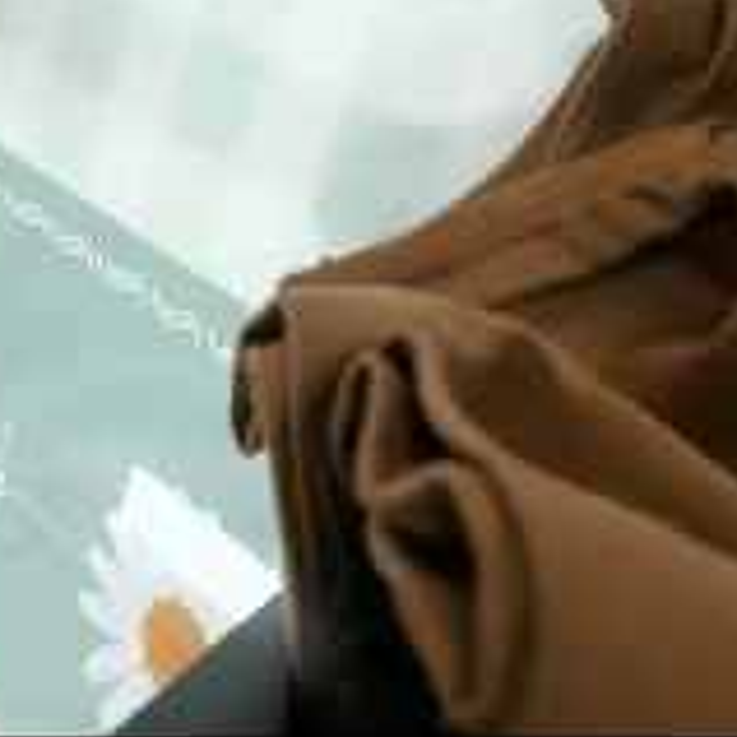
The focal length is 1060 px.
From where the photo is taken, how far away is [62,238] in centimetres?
45.7

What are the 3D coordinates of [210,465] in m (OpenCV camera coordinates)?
(-0.060, 0.037, 0.401)

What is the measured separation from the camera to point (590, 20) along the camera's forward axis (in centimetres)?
29.8

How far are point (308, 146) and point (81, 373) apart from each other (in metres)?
0.155

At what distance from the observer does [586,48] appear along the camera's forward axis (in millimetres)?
298

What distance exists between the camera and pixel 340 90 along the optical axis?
1.165ft

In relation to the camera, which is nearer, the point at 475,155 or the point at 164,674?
the point at 475,155

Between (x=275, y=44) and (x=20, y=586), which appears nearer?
(x=275, y=44)

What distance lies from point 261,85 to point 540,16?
111mm

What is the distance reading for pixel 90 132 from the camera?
1.451 ft

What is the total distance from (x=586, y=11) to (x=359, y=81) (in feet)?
0.266

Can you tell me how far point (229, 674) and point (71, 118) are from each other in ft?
1.168

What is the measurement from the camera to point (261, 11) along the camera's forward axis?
14.86 inches

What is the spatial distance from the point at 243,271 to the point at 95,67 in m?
0.124

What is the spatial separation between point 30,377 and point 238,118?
0.169 m

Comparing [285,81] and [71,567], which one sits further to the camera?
[71,567]

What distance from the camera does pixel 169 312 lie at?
41.4cm

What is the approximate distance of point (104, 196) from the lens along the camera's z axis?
0.438 meters

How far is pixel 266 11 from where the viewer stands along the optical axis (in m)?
0.376

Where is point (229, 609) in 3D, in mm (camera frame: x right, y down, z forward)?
(-53, 91, 397)

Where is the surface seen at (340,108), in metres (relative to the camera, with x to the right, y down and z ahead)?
(-0.009, -0.086, 0.355)
